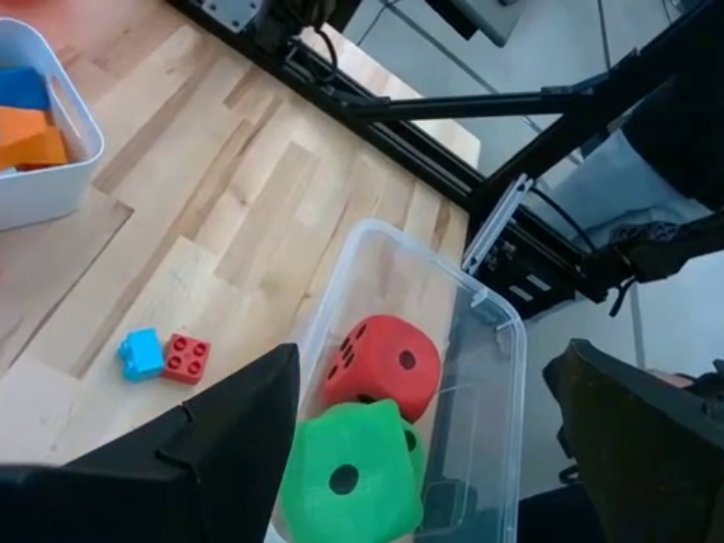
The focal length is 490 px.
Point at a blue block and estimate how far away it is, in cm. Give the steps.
Position in the image: (139, 352)
Edge pixels: (135, 332), (147, 379)
Apparent span = sqrt((147 - 135)^2 + (379 - 332)^2) = 49 px
Real span: about 3.7 cm
Depth = focal length * real span / apparent span = 490 * 3.7 / 49 = 37.0 cm
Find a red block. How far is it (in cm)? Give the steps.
Position in the image: (386, 364)
Edge pixels: (336, 355), (439, 376)
Apparent span = sqrt((439 - 336)^2 + (376 - 355)^2) = 105 px
Real span: about 9.8 cm
Depth = focal length * real span / apparent span = 490 * 9.8 / 105 = 45.7 cm
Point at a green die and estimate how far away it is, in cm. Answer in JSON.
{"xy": [350, 490], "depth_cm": 28.7}
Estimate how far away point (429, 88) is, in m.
2.325
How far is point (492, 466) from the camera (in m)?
0.397
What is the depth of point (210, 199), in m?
0.493
